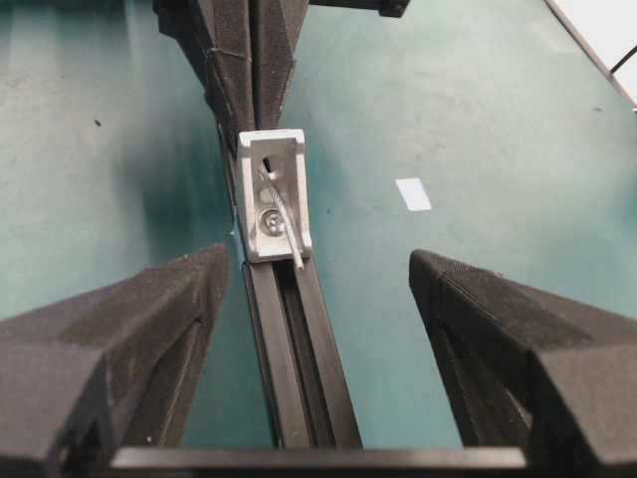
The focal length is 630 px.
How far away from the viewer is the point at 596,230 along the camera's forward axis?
263 millimetres

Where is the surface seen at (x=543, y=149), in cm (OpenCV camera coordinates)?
(10.9, -3.9, 29.3)

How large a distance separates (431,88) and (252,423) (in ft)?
0.635

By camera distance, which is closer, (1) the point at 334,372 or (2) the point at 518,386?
(2) the point at 518,386

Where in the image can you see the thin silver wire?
(284, 214)

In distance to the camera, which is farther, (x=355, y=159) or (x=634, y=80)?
(x=634, y=80)

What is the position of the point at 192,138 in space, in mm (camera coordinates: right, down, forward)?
(-49, -41, 269)

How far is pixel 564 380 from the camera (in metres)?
0.088

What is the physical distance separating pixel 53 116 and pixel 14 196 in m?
0.047

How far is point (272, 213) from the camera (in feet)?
0.634

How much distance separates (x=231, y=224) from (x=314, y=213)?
34 millimetres

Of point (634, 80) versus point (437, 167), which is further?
point (634, 80)

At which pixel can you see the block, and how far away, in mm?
[273, 193], 193 mm

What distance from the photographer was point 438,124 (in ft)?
0.970

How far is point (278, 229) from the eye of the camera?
0.191 metres

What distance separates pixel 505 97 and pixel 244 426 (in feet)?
0.697

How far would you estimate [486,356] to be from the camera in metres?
0.112

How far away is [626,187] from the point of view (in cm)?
28.2

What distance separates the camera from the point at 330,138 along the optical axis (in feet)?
0.923
